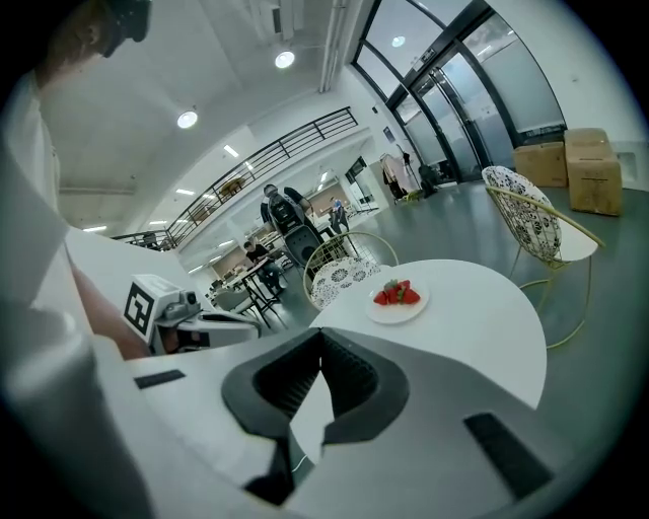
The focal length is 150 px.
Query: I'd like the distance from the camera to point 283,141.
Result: about 403 centimetres
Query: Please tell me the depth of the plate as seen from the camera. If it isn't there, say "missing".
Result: about 31 centimetres
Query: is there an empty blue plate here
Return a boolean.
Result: false
